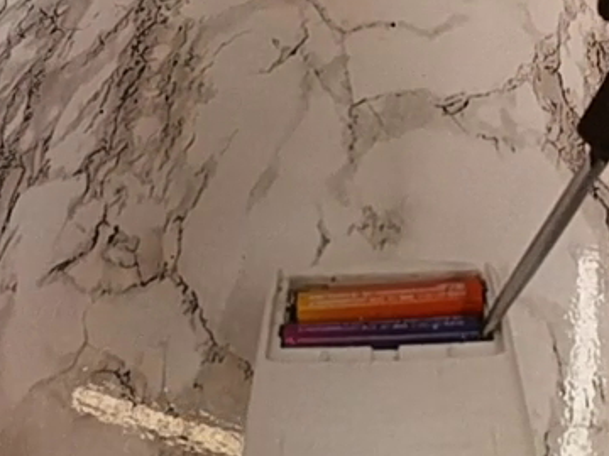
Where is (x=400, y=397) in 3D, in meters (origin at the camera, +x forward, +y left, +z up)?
(0.101, -0.017, -0.031)

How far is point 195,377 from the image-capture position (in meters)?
0.17

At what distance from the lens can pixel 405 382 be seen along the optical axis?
104 millimetres

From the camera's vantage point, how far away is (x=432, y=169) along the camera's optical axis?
0.634 feet

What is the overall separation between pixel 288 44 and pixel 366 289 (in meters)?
0.14

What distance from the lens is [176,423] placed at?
15.8 cm

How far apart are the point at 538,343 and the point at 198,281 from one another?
0.352ft

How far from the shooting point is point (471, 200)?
186 millimetres

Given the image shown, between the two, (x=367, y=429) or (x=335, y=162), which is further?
(x=335, y=162)

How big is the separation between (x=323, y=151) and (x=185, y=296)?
7.0cm

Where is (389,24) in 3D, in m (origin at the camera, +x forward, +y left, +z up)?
(0.230, -0.035, 0.087)

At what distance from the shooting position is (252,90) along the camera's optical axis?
0.711 feet

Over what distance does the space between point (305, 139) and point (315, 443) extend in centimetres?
12.8

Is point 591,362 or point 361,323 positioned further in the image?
point 591,362

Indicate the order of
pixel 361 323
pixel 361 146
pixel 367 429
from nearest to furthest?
1. pixel 367 429
2. pixel 361 323
3. pixel 361 146

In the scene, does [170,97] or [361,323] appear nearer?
[361,323]

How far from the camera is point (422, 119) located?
0.20 m

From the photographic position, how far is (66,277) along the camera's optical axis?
0.18 meters

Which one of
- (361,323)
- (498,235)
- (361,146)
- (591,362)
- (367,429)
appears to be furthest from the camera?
(361,146)

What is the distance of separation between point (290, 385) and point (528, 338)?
0.292 ft

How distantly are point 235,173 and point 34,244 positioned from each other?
7.8 cm

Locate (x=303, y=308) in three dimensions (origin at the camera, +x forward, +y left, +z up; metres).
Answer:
(0.125, 0.000, -0.018)

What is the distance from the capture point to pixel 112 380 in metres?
0.17
